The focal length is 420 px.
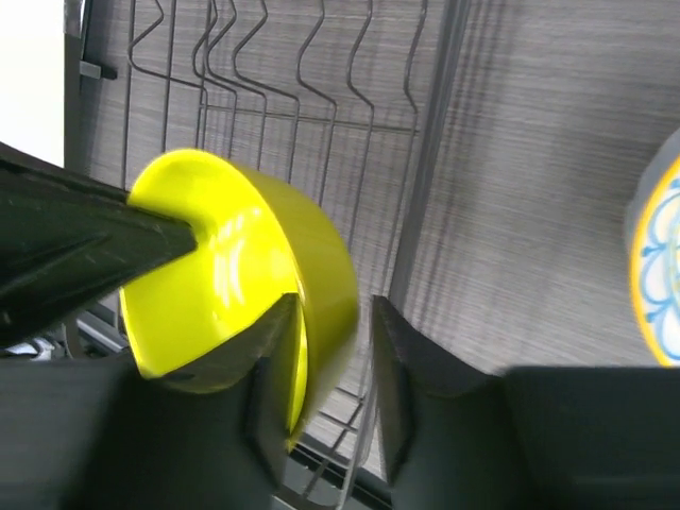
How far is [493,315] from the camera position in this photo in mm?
272

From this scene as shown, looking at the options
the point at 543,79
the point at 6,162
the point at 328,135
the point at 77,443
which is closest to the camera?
the point at 77,443

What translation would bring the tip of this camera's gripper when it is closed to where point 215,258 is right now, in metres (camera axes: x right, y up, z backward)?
(-0.056, 0.016, -0.045)

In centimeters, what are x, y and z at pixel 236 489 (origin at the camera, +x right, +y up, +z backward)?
(-1.8, -4.0, -7.1)

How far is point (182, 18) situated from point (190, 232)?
0.29 metres

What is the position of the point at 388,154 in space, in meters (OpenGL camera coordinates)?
(0.033, 0.071, -0.294)

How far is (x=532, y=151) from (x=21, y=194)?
251mm

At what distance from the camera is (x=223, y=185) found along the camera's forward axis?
6.57 inches

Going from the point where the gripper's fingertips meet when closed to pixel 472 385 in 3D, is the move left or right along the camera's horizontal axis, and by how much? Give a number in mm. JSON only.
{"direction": "right", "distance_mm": 25}

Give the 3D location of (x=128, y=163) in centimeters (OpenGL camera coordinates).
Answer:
(-22.4, 9.6, -43.2)

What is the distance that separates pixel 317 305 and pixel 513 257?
0.614ft

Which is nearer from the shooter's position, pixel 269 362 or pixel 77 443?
pixel 77 443

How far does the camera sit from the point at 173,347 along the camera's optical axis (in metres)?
0.19

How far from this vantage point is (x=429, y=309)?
29.3 cm

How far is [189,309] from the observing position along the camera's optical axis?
0.19 metres

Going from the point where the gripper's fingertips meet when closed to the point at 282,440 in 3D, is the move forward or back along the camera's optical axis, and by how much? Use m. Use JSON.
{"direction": "back", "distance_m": 0.044}

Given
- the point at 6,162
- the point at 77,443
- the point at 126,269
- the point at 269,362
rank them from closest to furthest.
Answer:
the point at 77,443, the point at 269,362, the point at 6,162, the point at 126,269

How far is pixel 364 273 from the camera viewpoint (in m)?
0.32

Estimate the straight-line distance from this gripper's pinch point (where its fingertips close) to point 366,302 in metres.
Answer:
0.17

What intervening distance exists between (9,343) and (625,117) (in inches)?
11.92

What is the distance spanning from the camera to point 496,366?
275mm

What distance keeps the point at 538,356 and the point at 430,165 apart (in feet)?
0.46

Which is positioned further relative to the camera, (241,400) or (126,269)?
(126,269)

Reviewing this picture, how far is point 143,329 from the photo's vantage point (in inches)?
7.19

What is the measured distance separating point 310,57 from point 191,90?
0.13 meters

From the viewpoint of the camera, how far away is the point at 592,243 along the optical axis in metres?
0.24

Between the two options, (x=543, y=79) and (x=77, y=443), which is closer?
(x=77, y=443)
